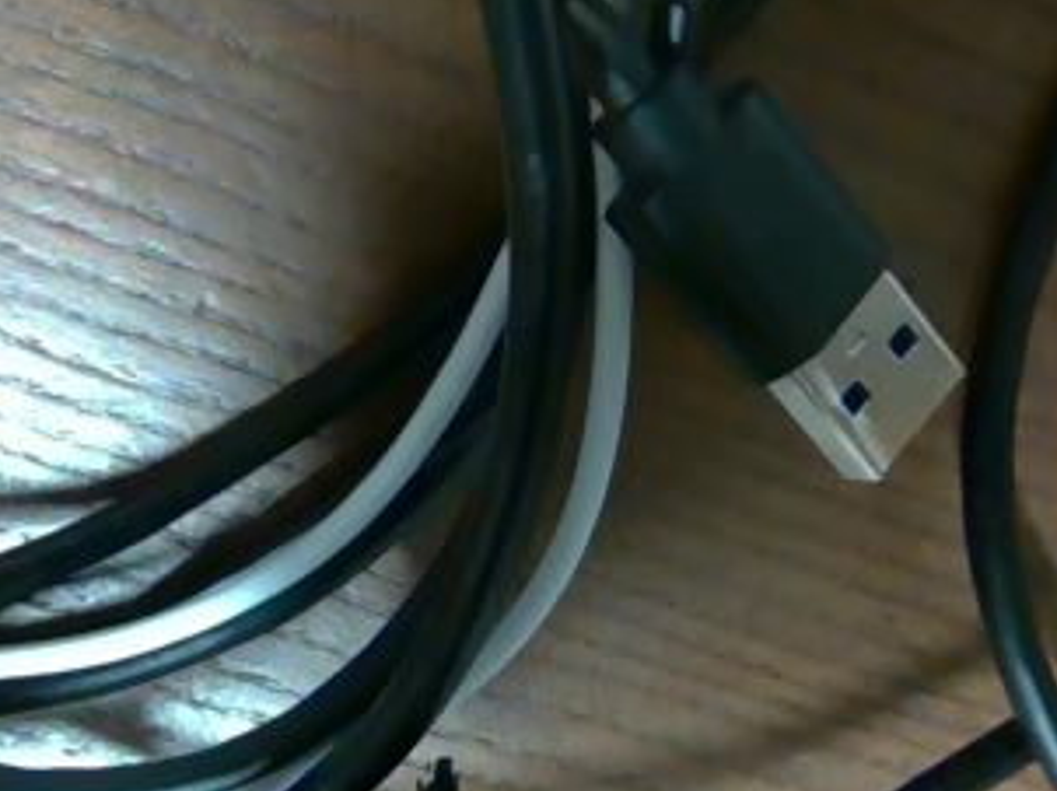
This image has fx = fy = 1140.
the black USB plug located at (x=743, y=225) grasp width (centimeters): 1.5
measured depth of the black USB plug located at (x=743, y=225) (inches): 3.6
